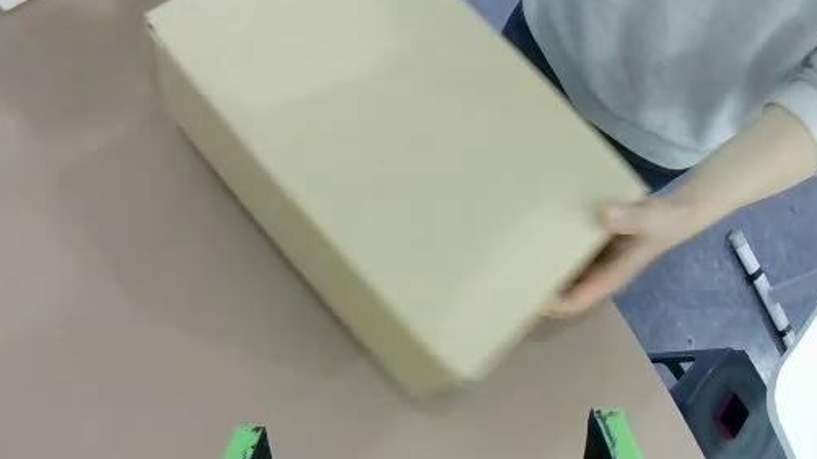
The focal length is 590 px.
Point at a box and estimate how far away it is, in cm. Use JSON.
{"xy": [410, 163], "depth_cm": 40.1}
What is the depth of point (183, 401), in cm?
45.0
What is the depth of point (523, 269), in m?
0.387
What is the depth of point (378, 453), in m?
0.453
